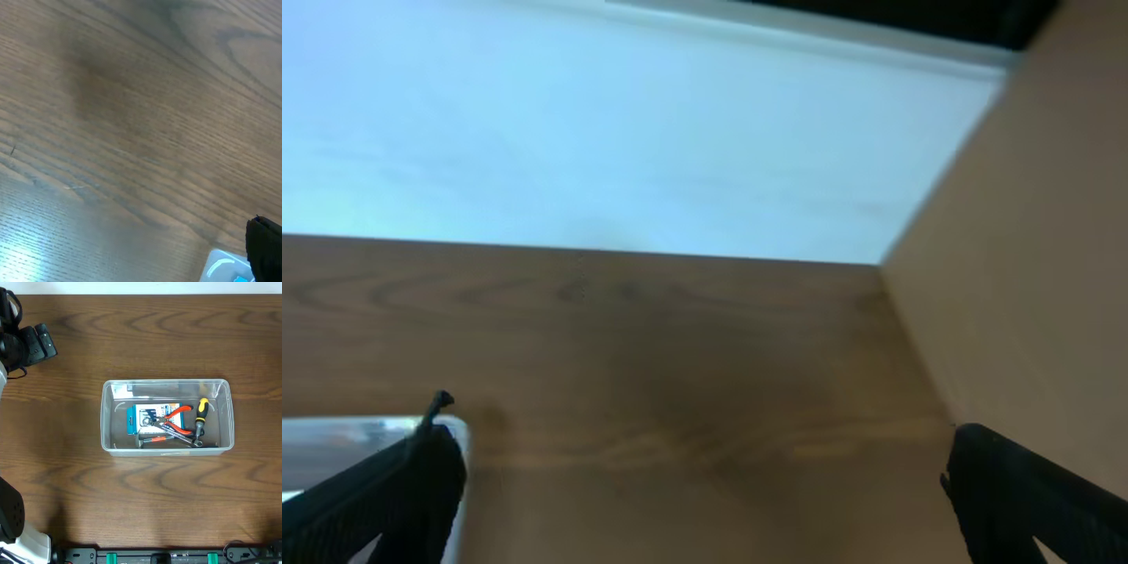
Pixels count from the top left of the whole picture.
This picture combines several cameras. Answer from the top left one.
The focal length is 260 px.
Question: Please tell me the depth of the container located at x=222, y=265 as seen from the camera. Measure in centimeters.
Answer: 32.2 cm or so.

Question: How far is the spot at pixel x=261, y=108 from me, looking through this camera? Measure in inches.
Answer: About 13.7 in from the camera.

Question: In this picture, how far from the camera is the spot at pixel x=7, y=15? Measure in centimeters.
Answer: Estimated at 27.2 cm.

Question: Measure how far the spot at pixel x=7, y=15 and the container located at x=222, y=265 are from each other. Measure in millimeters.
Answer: My estimate is 390 mm.

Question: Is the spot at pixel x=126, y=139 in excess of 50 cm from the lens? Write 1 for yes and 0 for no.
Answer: 0

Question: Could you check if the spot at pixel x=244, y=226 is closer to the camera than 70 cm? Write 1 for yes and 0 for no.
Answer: 1

